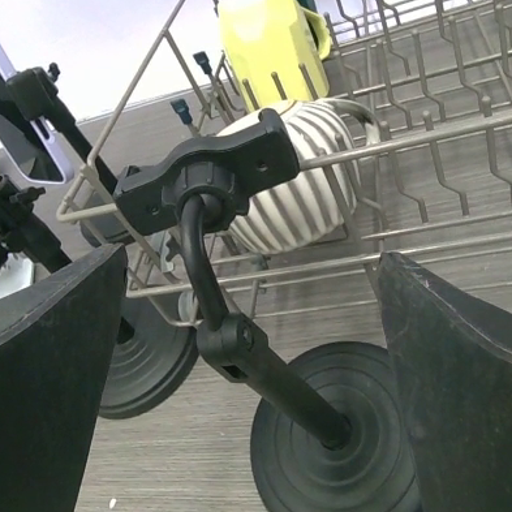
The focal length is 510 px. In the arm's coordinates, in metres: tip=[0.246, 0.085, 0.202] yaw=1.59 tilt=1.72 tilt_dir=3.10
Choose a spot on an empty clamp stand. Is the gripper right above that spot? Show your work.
Empty clamp stand: pixel (211, 172)
Going straight down, the gripper lands at: (390, 481)
Gap right in the image ~ -0.017 m
Gap up in the image ~ 0.053 m
Image right, in the arm's axes = (cos(yaw), sin(yaw)) = (cos(1.59), sin(1.59)) = (-0.019, 1.000)
Image up, in the arm's axes = (-sin(yaw), cos(yaw)) = (-1.000, -0.019)
Move = gap right * image right + gap up * image up = -0.017 * (-0.019, 1.000) + 0.053 * (-1.000, -0.019) = (-0.053, -0.018) m
Target = tip + move = (0.246, 0.085) + (-0.053, -0.018) = (0.193, 0.067) m
Length of the move = sqrt((-0.053)**2 + (-0.018)**2) = 0.056 m
Lined up (within 0.02 m)? 0.056 >= 0.02, so no
